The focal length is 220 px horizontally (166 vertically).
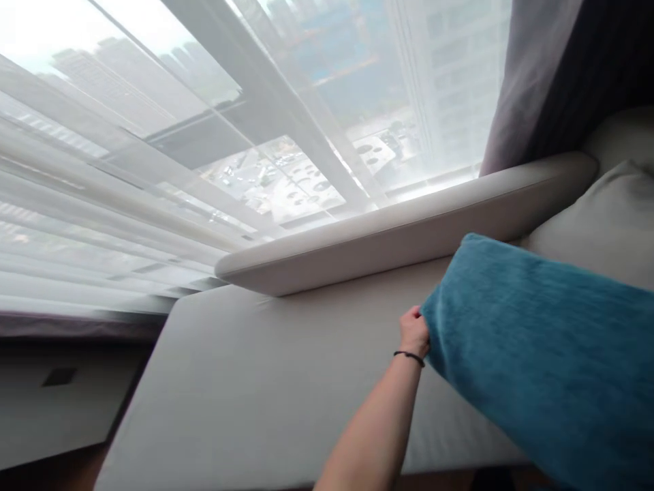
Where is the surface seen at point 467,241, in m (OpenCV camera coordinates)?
(0.274, -0.010, 0.377)

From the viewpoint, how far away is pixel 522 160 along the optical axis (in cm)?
45.7

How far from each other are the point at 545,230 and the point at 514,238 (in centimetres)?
19.4

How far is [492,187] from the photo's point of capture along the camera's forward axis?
491mm

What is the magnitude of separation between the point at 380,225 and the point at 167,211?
2.059 feet

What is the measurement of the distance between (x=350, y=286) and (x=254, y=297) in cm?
43.3

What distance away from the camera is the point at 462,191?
0.510m

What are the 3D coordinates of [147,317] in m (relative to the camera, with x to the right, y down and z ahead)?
(-1.043, 0.585, 1.697)

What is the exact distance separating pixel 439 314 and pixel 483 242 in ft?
0.647

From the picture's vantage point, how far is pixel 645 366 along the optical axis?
130mm

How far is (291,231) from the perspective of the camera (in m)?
0.972

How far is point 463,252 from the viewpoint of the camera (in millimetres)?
363

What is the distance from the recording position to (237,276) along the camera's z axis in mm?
876

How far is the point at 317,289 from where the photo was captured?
927mm

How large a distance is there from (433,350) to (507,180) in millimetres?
578

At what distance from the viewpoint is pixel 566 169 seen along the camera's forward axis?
0.440 metres

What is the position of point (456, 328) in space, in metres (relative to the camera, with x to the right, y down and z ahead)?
(0.210, 0.183, 0.316)
